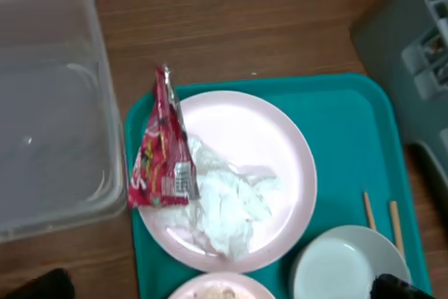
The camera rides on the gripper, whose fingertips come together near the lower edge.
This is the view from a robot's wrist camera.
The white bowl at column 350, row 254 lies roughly 28.8 cm from the fingertips.
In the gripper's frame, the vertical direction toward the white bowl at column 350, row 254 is down.
